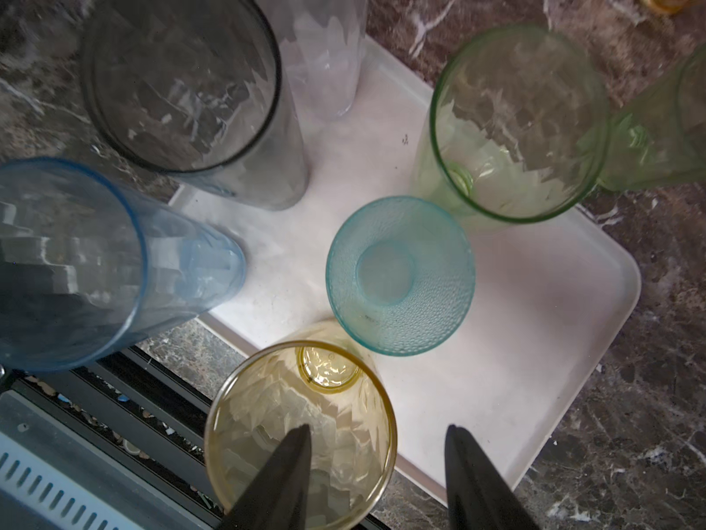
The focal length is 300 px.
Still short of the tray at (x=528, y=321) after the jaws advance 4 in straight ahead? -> Yes
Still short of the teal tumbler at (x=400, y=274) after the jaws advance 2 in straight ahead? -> Yes
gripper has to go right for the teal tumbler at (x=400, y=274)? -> Yes
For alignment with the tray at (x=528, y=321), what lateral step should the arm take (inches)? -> Something like 5.5 in right.
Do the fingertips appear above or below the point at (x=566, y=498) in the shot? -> In the shot, the fingertips are above the point at (x=566, y=498).
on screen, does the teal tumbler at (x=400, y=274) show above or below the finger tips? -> The teal tumbler at (x=400, y=274) appears above the finger tips in the photo.
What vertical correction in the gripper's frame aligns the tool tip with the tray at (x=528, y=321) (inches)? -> Move 2.9 in down.
